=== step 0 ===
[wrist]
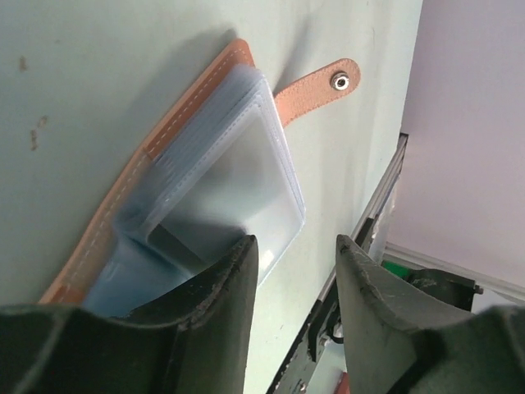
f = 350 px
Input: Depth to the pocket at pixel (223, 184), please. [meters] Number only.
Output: 0.121
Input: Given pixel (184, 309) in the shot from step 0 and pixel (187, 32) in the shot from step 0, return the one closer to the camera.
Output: pixel (184, 309) in the shot from step 0
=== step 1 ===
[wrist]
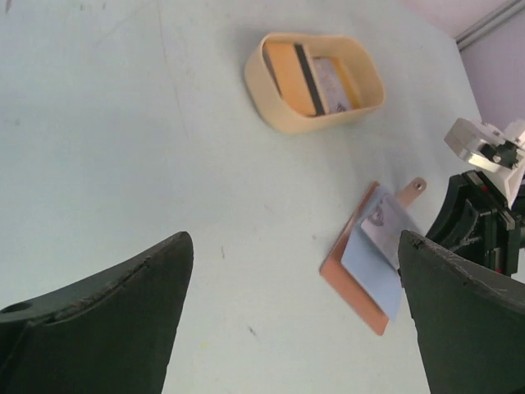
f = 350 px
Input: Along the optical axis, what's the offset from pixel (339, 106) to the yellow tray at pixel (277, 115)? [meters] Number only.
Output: -0.076
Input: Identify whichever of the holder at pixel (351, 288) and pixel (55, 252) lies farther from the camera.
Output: holder at pixel (351, 288)
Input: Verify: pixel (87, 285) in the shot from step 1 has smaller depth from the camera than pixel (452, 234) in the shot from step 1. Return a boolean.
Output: true
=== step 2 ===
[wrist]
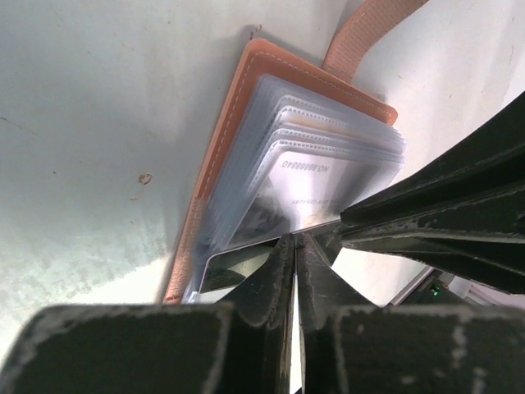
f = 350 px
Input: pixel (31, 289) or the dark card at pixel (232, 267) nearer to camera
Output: pixel (31, 289)
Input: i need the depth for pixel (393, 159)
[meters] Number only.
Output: 0.161
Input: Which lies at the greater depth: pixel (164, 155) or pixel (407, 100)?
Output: pixel (407, 100)
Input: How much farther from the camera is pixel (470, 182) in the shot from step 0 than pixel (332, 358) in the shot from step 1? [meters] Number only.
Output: 0.274
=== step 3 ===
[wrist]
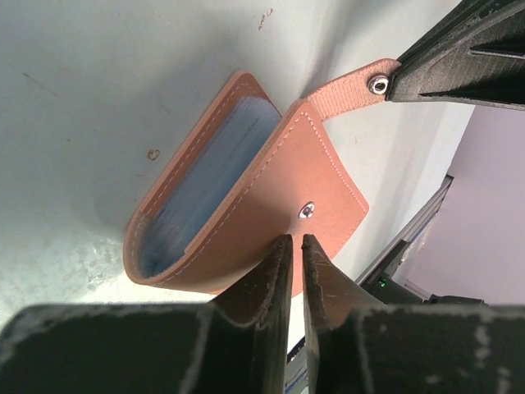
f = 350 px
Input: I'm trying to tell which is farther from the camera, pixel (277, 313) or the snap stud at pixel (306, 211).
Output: snap stud at pixel (306, 211)
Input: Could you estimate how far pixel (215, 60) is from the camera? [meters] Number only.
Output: 0.112
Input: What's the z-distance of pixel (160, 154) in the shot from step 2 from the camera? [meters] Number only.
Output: 0.115
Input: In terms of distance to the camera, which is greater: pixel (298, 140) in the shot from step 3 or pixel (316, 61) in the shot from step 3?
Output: pixel (316, 61) in the shot from step 3
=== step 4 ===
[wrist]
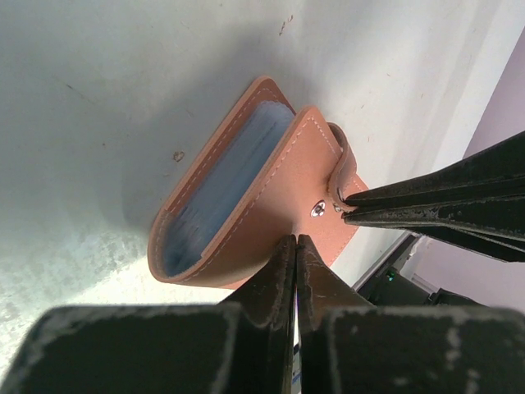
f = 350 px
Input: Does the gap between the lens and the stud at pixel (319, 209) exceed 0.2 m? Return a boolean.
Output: false
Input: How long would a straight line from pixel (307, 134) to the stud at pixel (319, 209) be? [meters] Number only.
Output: 0.046
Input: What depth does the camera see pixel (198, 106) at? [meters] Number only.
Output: 0.112
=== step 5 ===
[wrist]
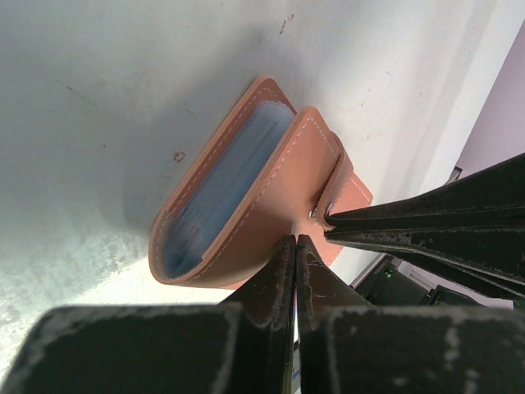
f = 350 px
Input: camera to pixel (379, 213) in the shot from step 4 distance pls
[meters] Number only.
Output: 0.133
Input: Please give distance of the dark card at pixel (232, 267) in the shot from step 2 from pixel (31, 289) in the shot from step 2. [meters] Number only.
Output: 0.064
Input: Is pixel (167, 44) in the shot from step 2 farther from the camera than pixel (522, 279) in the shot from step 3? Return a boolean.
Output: false
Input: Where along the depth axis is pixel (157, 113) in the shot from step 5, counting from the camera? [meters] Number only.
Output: 0.102
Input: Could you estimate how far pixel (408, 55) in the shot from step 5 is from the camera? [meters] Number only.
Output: 0.209
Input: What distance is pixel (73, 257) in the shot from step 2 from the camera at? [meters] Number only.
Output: 0.113
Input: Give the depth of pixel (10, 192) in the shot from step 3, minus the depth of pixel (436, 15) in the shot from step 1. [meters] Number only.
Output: -0.627
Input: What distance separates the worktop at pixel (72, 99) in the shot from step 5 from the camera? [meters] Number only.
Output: 0.085
